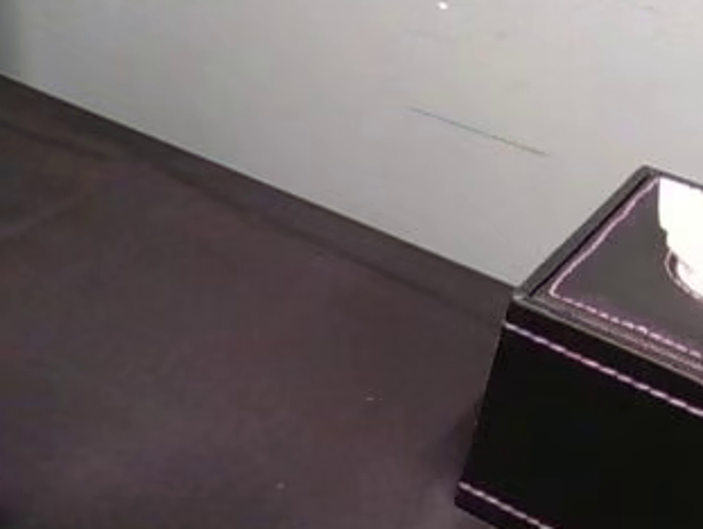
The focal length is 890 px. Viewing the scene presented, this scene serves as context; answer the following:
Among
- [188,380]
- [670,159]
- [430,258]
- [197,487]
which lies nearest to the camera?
[197,487]

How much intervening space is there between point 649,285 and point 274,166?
599 millimetres

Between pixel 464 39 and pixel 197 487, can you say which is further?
pixel 464 39

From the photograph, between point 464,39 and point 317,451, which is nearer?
point 317,451

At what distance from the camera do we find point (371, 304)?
428 mm

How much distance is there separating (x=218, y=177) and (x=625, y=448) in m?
0.306

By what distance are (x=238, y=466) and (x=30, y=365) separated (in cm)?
10.3

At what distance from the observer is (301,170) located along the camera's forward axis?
2.761 ft

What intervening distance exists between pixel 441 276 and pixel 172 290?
0.135 m

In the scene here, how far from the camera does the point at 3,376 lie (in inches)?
14.00

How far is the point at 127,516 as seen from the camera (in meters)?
0.304

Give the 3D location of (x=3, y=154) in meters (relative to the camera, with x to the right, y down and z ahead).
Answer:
(-0.201, -0.063, 0.510)

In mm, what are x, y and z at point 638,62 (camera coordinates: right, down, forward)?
(198, -140, 631)

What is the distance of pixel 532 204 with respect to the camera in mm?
720

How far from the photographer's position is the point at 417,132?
75.3 cm

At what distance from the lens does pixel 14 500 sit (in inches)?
11.96

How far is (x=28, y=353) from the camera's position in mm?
369

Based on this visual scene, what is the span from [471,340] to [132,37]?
611 mm

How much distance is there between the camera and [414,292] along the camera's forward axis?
0.440 metres

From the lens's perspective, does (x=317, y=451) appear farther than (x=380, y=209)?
No

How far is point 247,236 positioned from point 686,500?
0.263m

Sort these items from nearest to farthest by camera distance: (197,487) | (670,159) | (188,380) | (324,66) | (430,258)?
(197,487), (188,380), (430,258), (670,159), (324,66)

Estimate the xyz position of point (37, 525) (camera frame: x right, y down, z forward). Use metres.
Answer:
(-0.108, 0.089, 0.296)
